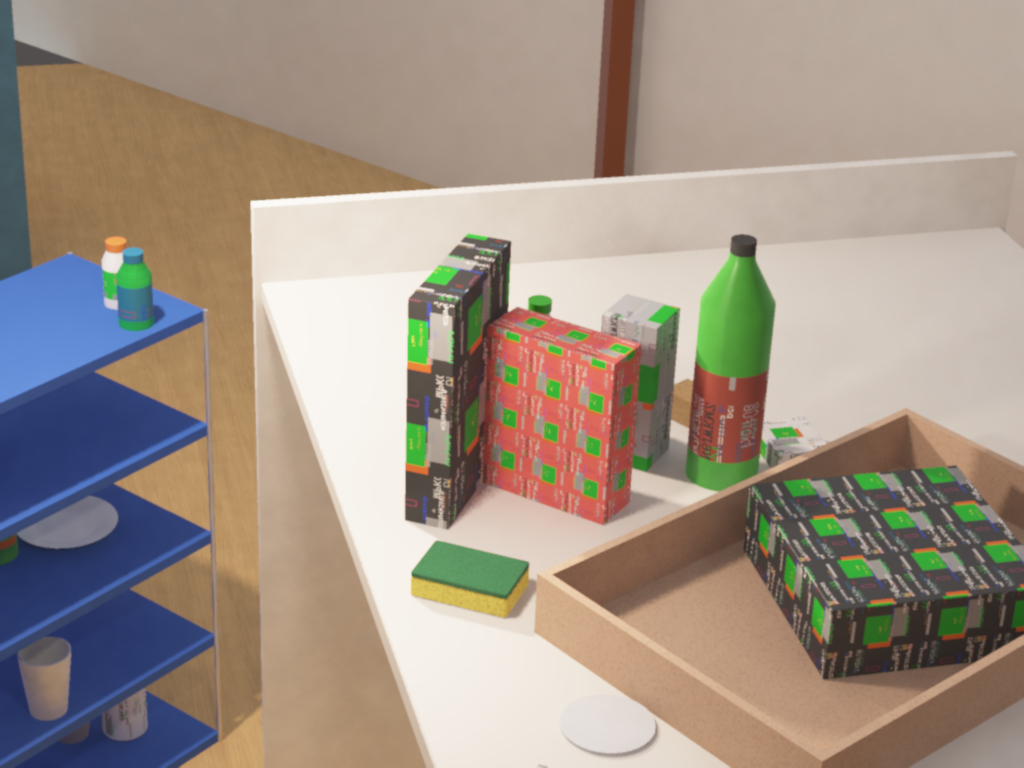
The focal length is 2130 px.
How far is it from the surface at (x=783, y=524) over to the bottle at pixel (x=731, y=372)?
(A) 0.23 meters
(B) 0.40 meters
-> A
If you measured straight from the coaster at pixel (x=607, y=725) to the sponge at pixel (x=470, y=578) with a ruler, what would you get?
(A) 0.26 meters
(B) 0.53 meters
-> A
Measure the straight-line distance from the surface at (x=698, y=641) to the box at pixel (x=888, y=569).
(A) 0.21 meters
(B) 0.11 meters
-> A
How far from the camera would you say the coaster at pixel (x=607, y=725) is?
(A) 2.13 meters
(B) 3.41 meters
(C) 5.46 meters
(D) 1.33 meters
-> A
